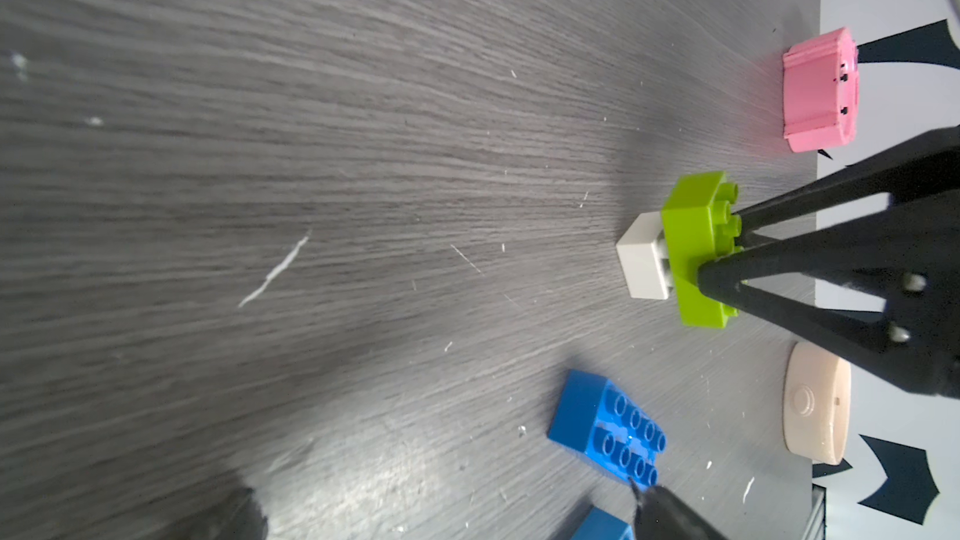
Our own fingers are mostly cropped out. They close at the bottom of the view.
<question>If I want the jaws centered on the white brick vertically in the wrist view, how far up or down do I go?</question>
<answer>Moving 12mm up aligns it.</answer>
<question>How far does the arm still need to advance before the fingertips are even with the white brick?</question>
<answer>Close to 116mm.</answer>
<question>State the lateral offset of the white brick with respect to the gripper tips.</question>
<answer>99mm right or so.</answer>
